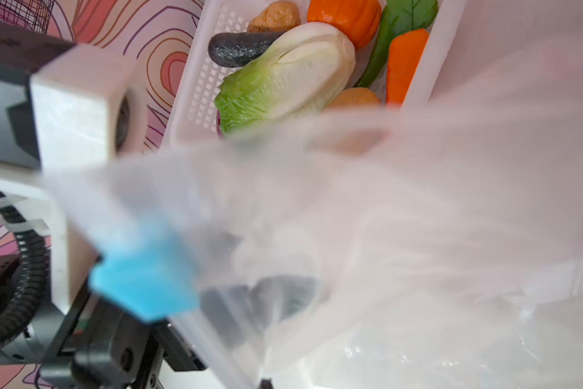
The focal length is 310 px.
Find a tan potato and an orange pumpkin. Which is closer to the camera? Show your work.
Tan potato: pixel (280, 16), depth ~ 41.9 cm
Orange pumpkin: pixel (345, 5), depth ~ 32.5 cm
Depths: 32.5 < 41.9
Closer to the camera: orange pumpkin
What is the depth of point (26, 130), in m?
0.083
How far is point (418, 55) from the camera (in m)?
0.297
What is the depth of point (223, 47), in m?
0.429
